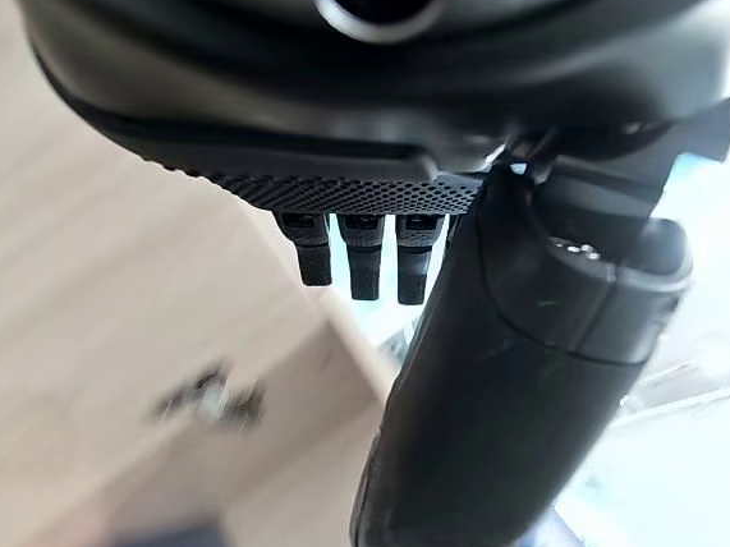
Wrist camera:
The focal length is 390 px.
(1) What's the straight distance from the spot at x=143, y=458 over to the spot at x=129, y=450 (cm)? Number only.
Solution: 1.8
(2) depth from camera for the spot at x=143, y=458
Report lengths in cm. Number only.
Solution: 30.9
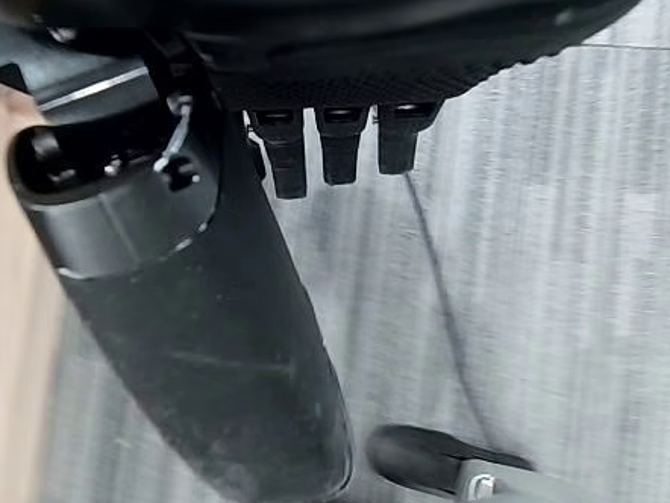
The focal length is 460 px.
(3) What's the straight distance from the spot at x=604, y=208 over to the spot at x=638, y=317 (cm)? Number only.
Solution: 12.6
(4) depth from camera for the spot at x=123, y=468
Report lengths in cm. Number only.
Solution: 58.4
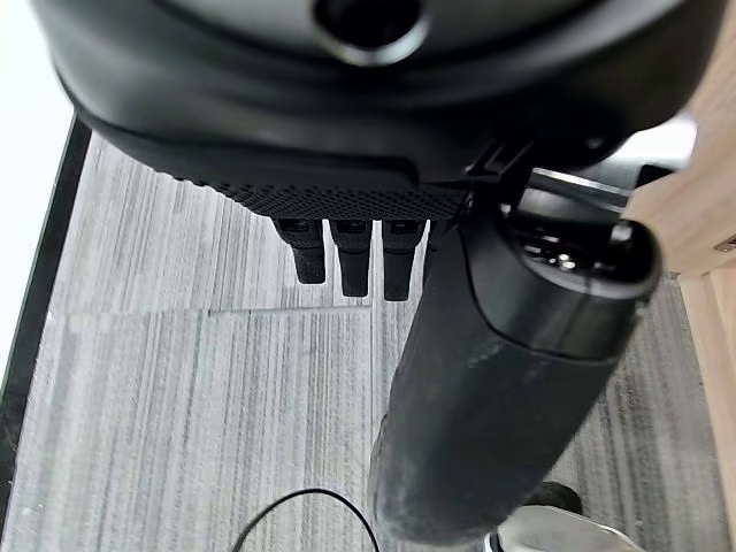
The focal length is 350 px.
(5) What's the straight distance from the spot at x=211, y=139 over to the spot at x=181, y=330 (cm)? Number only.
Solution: 64.9
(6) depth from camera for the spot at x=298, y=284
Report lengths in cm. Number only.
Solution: 62.1
